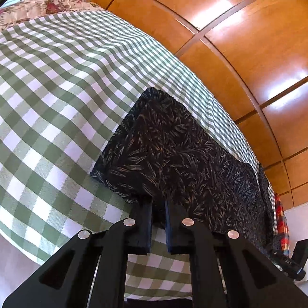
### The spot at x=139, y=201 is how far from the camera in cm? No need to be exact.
11

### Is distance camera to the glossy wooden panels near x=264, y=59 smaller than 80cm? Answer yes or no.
yes

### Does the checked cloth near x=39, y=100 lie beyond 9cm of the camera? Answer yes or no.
yes

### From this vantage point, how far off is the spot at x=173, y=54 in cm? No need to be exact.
42

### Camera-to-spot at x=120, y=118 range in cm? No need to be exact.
17

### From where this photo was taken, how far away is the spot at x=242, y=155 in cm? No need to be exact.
44

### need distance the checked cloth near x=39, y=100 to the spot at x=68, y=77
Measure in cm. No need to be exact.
5

